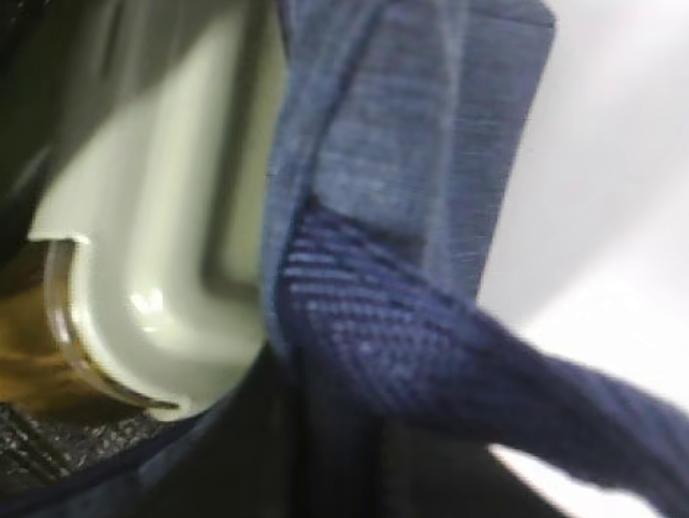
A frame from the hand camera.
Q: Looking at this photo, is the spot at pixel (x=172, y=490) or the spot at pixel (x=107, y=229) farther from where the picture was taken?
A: the spot at pixel (x=107, y=229)
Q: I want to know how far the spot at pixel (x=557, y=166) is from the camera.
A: ~9.3 inches
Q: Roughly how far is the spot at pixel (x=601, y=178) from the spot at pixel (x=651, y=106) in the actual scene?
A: ~1.1 inches
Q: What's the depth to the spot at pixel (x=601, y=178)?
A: ~9.1 inches
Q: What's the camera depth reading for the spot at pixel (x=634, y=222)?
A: ~9.0 inches
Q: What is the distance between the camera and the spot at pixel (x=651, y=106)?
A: ~9.0 inches
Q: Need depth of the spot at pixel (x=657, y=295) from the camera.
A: ~8.9 inches
